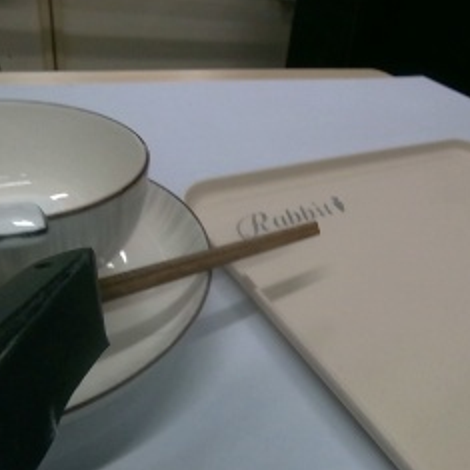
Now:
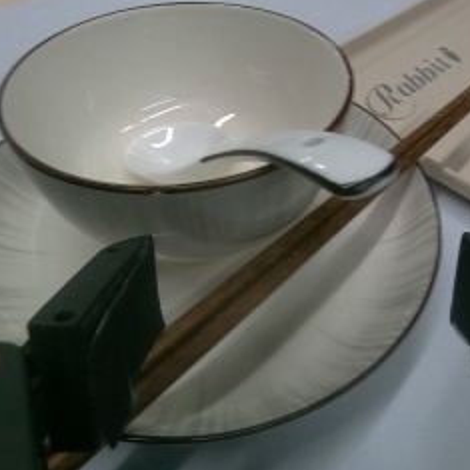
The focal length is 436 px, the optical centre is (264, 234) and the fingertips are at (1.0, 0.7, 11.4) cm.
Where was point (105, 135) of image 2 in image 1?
out of view
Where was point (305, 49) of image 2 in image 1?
[129, 154]
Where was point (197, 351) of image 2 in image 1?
out of view
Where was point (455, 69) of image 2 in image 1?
[334, 215]
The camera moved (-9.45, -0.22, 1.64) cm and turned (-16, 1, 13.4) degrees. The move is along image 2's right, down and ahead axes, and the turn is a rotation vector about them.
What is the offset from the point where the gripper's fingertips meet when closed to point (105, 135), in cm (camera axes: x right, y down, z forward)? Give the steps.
Match in image 1: out of view, so can't triangulate
Depth ≈ 17.6 cm
Right of the camera = (x − centre x) × depth / focal length = (105 − 264) × 17.6 / 436 = -6.4 cm
Down from the camera = (y − centre y) × depth / focal length = (135 − 234) × 17.6 / 436 = -4.0 cm
From the fingertips = (right, down, depth) − fingertips = (-6.4, -4.0, 17.6) − (1.0, 0.7, 11.4) = (-7.4, -4.7, 6.2) cm
Between the fingers? no
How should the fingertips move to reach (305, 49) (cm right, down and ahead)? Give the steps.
Match in image 1: (129, 154)
Lens distortion: small
Corrected for the turn = (129, 154) rotated by (16, -1, -13.4) degrees = (77, 57)
Disparity in x = 77 − 305 = -228 px
Pixels from centre = 77 − 264 = -187 px
Depth = (focal length × move right − pixels from centre × move ahead) / disparity = (436 × (-9.45) − (-187) × 1.64) / (-228) = (-4120.2 − (-306.68)) / (-228) = -3813.52 / (-228) = 16.7 cm
Right of the camera = (x − centre x) × depth / focal length = (305 − 264) × 16.7 / 436 = 1.6 cm
Down from the camera = (y − centre y) × depth / focal length = (49 − 234) × 16.7 / 436 = -7.1 cm
From the fingertips = (right, down, depth) − fingertips = (1.6, -7.1, 16.7) − (1.0, 0.7, 11.4) = (0.6, -7.8, 5.3) cm
Between the fingers? no
